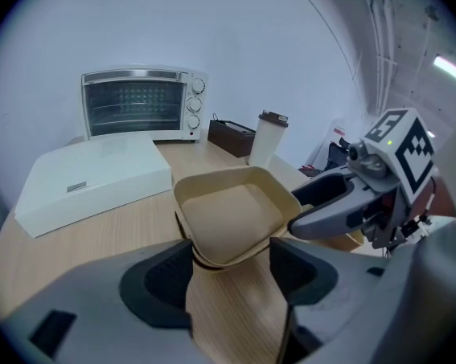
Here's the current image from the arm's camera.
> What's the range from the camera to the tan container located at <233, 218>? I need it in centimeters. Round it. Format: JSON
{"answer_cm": 14}
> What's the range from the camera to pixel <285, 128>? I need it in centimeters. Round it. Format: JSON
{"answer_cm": 31}
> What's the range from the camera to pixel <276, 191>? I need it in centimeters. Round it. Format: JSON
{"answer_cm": 15}
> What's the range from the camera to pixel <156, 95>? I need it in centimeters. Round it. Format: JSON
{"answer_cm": 30}
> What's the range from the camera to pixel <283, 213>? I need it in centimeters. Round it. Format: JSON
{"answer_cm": 15}
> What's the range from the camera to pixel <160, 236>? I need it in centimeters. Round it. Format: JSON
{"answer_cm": 17}
